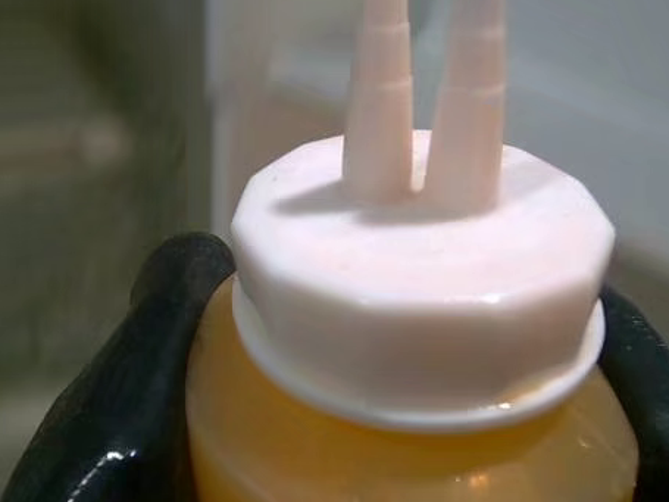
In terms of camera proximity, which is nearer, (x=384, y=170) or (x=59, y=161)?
(x=384, y=170)

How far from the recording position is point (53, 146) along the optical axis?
0.396 metres

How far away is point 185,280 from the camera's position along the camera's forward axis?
0.071 meters

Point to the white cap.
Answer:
[422,261]

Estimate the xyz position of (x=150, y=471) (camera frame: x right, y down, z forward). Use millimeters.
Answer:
(-17, 21, 56)

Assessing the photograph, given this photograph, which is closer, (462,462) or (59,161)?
(462,462)

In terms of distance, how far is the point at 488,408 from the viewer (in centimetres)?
5.6

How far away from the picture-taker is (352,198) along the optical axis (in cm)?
6.3

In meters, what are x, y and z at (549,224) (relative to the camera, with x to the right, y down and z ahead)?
(0.021, -0.003, 0.058)

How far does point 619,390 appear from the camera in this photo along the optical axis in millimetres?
65

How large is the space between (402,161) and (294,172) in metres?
0.014

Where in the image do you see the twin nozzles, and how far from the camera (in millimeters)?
[466,114], 55 millimeters

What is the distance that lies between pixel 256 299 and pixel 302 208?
10 millimetres

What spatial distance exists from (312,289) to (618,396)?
0.119 ft

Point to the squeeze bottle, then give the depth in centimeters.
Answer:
(408, 377), 5.4 centimeters

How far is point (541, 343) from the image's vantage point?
5.5 cm

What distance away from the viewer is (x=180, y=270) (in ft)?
0.244

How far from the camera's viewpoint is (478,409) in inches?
2.20
